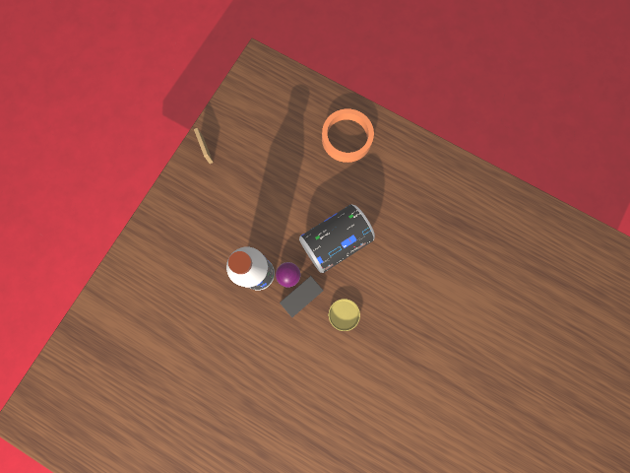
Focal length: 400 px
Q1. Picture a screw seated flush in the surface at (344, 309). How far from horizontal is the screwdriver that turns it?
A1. 90°

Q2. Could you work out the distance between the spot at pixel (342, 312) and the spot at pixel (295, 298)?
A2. 85 mm

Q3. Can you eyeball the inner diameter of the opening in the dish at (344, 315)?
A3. 51 mm

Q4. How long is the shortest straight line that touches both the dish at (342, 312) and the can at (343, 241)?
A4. 54 mm

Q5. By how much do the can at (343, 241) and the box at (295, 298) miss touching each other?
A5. 16 mm

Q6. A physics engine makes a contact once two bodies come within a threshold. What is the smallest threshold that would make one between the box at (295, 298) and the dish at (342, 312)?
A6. 27 mm

